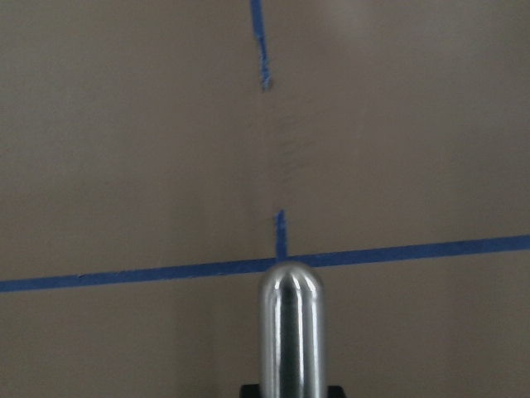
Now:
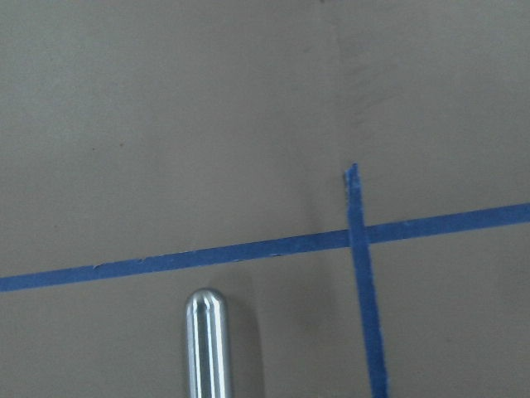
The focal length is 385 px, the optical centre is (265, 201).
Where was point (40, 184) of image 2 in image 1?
[40, 208]
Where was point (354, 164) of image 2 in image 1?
[282, 210]
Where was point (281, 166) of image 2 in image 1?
[229, 207]
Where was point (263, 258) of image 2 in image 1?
[211, 276]
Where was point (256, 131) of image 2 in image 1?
[213, 180]
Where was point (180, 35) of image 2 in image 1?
[162, 103]
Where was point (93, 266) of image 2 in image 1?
[78, 276]
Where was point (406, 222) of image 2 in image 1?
[315, 254]
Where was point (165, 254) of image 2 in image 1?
[136, 270]
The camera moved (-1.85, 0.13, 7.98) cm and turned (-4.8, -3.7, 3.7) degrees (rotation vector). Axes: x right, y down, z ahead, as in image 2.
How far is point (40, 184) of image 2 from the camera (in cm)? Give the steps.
Same point in image 1: (40, 208)
Lens distortion: small
Corrected for the turn = (40, 208) rotated by (4.8, 3.7, -3.7) degrees = (72, 189)
Parallax in x = 72 − 40 = 32 px
Pixels from centre = 72 − 265 = -193 px
Depth = (focal length × move right − pixels from centre × move ahead) ÷ parallax = (385 × (-1.85) − (-193) × 7.98) ÷ 32 = (-712.25 − (-1540.14)) ÷ 32 = 827.89 ÷ 32 = 25.9 cm
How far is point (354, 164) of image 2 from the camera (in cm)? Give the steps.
Same point in image 1: (282, 210)
Lens distortion: small
Corrected for the turn = (282, 210) rotated by (4.8, 3.7, -3.7) degrees = (307, 176)
Parallax in x = 307 − 354 = -47 px
Pixels from centre = 307 − 265 = 42 px
Depth = (focal length × move right − pixels from centre × move ahead) ÷ parallax = (385 × (-1.85) − 42 × 7.98) ÷ (-47) = (-712.25 − 335.16) ÷ (-47) = -1047.41 ÷ (-47) = 22.3 cm
